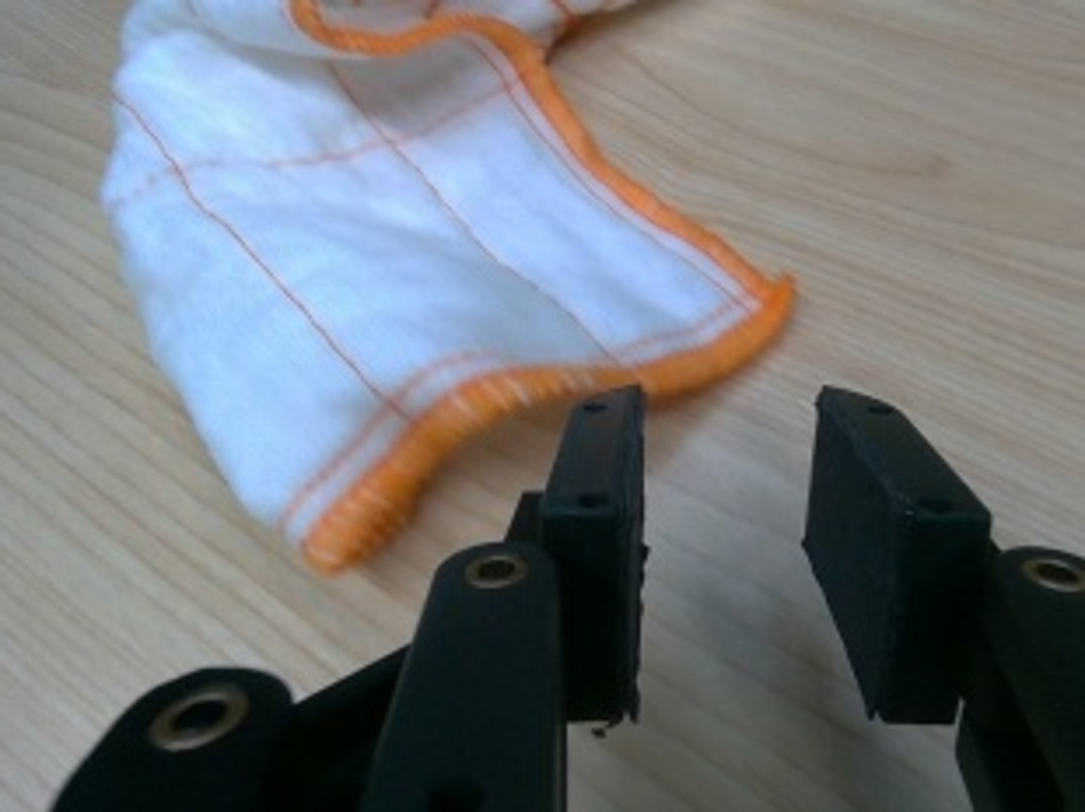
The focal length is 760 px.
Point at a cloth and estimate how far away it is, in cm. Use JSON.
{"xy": [411, 271], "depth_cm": 13.5}
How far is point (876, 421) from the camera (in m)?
0.093
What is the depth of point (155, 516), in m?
0.142
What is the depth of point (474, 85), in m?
0.188
